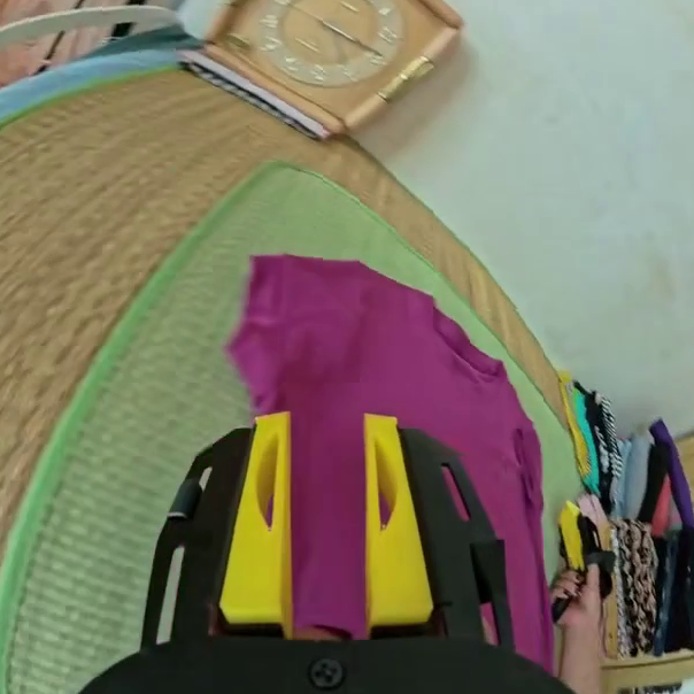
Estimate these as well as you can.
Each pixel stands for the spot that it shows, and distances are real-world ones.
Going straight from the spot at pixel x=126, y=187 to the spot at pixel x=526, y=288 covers 44.0 in.
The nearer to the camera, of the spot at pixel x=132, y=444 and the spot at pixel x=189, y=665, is the spot at pixel x=189, y=665.
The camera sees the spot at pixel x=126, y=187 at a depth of 12.1 in.
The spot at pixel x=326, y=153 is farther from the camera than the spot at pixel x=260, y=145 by 6.0 in.
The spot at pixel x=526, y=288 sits 40.7 in from the camera.
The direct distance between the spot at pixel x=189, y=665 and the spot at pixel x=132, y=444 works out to 8.2 in.
